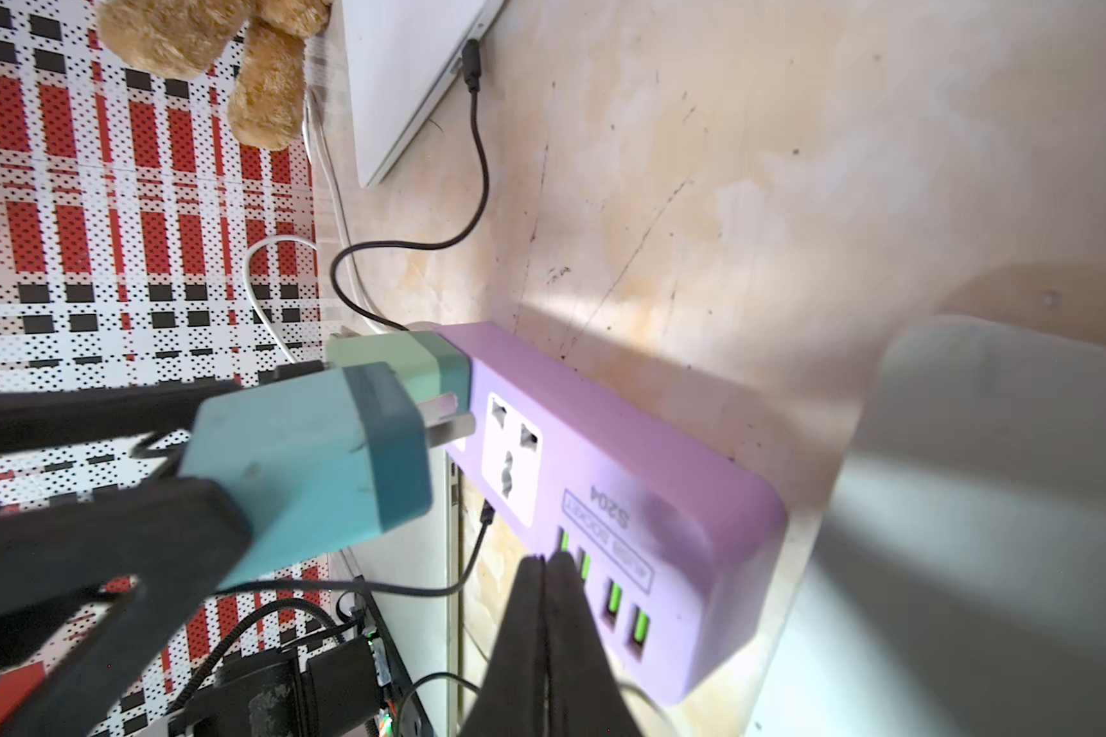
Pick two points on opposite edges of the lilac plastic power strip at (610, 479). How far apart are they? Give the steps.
Actual size: about 14.7 cm
Edges: (473, 324), (750, 637)
Apparent size = sqrt((750 - 473)^2 + (637 - 324)^2) = 418 px
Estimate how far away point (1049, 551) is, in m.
0.064
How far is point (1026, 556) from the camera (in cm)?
6.6
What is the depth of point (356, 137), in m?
0.334
